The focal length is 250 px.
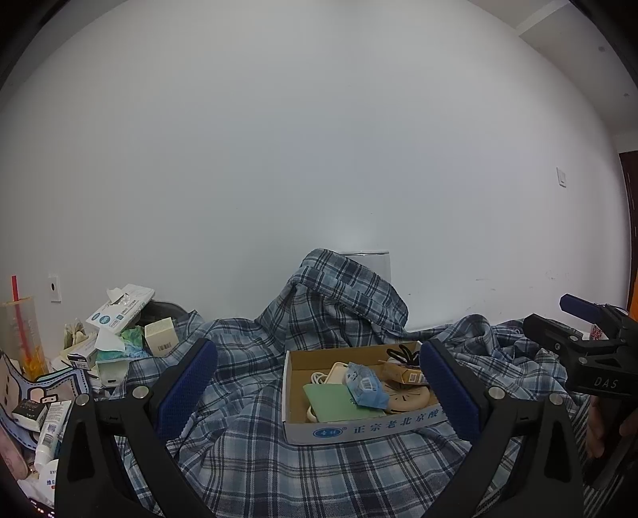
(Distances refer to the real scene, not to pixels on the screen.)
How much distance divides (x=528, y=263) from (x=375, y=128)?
2.354 feet

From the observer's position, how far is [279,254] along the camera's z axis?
553 mm

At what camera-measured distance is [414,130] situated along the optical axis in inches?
21.73

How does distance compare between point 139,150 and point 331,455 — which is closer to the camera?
point 331,455

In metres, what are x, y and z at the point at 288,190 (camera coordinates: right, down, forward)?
(-0.069, -0.180, 0.539)

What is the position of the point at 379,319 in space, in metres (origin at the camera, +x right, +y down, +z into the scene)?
(0.108, 0.091, 0.427)

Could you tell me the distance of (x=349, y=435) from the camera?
8.86 inches

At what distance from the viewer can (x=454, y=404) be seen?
7.0 cm

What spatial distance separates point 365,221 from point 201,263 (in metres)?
0.40

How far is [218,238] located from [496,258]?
79.9 centimetres

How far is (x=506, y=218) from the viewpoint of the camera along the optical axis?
618 mm

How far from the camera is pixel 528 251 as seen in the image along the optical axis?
2.120 feet

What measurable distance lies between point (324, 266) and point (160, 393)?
0.36 meters

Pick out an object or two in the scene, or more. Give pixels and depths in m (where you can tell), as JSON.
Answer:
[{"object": "blue packet", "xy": [365, 384], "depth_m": 0.273}, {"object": "blue plaid shirt", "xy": [255, 442], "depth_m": 0.211}, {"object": "red straw", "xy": [20, 330]}, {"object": "shallow cardboard box", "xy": [359, 428], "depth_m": 0.224}]

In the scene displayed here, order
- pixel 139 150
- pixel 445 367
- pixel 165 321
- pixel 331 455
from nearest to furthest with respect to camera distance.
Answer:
pixel 445 367 < pixel 331 455 < pixel 165 321 < pixel 139 150

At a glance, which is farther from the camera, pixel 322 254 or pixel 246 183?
pixel 246 183

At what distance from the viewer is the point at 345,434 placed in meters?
0.22

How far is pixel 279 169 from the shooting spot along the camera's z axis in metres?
0.53
